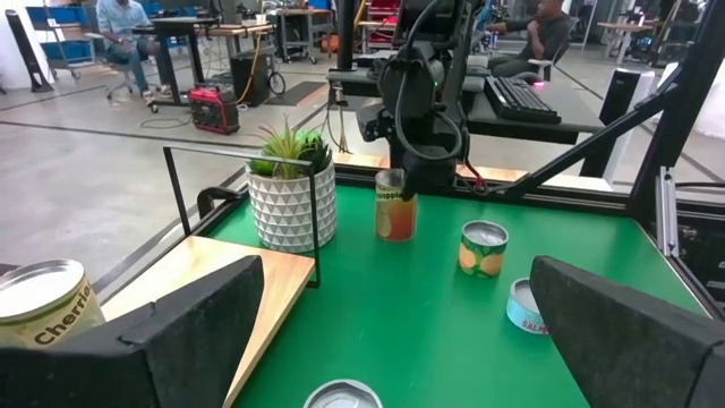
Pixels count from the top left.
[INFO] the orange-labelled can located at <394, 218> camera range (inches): 23.2
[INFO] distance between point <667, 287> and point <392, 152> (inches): 17.1
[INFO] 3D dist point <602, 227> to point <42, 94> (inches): 248.4
